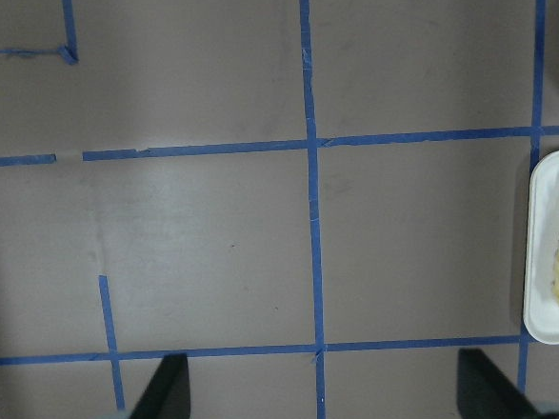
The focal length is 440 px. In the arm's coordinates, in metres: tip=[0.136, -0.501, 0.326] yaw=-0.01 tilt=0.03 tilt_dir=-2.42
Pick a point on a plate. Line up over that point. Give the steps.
Plate: at (555, 177)
Going straight down, the gripper lands at: (305, 215)
Error right in the picture ≈ 0.269 m
Error up in the picture ≈ 0.037 m
Picture right, in the arm's axes = (cos(yaw), sin(yaw)) = (cos(-0.01), sin(-0.01)) = (1.000, -0.010)
Picture up, in the arm's axes = (-sin(yaw), cos(yaw)) = (0.010, 1.000)
Move = error right · picture right + error up · picture up = 0.269 · (1.000, -0.010) + 0.037 · (0.010, 1.000) = (0.269, 0.034) m
Goal = tip + move = (0.136, -0.501) + (0.269, 0.034) = (0.405, -0.467) m
Length of the move = √(0.269² + 0.034²) = 0.271 m
Already lined up (within 0.02 m)? 0.271 ≥ 0.02, so no
